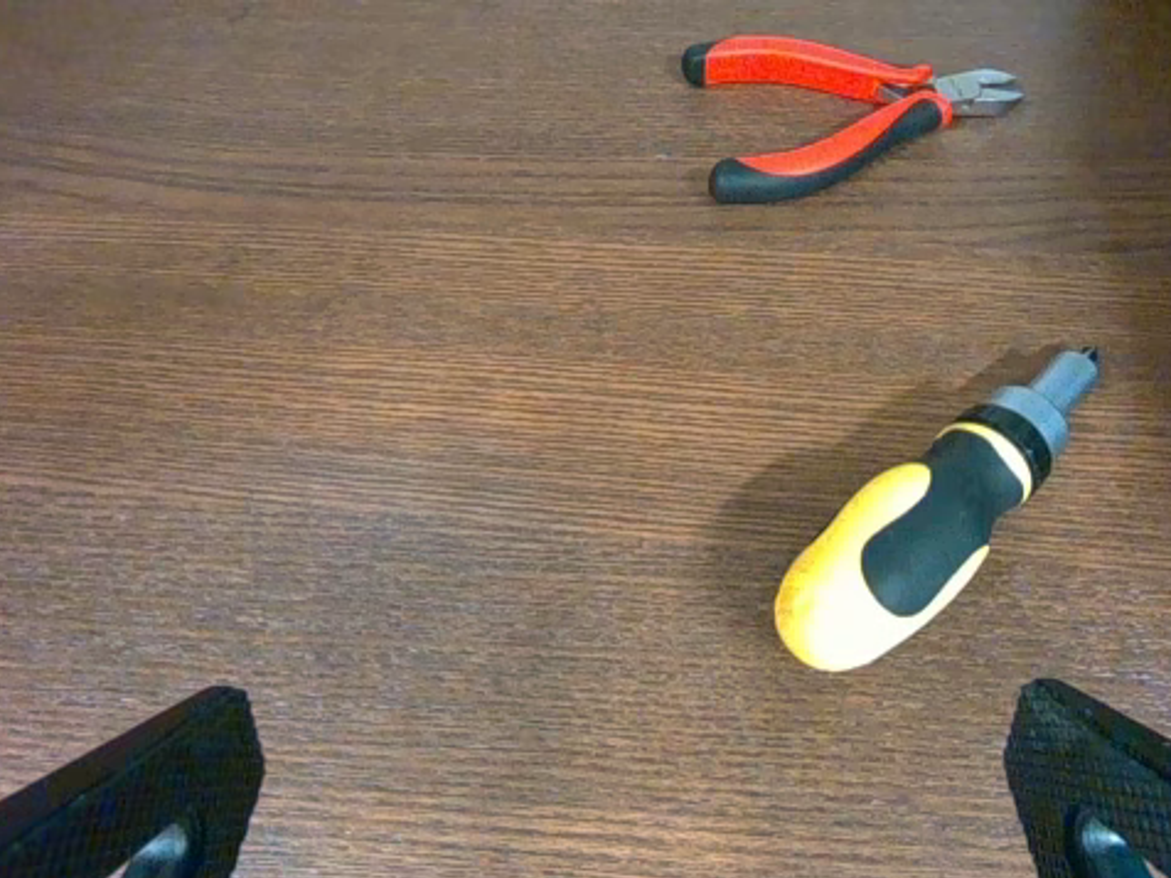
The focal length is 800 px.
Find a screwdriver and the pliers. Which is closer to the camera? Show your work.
Screwdriver: at (896, 554), depth ~ 16.3 cm
Pliers: at (918, 97), depth ~ 25.2 cm
Compare the depths: 16.3 < 25.2
Closer to the camera: screwdriver
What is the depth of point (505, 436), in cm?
21.4
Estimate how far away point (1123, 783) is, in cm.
7.4
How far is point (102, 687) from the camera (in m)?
0.18
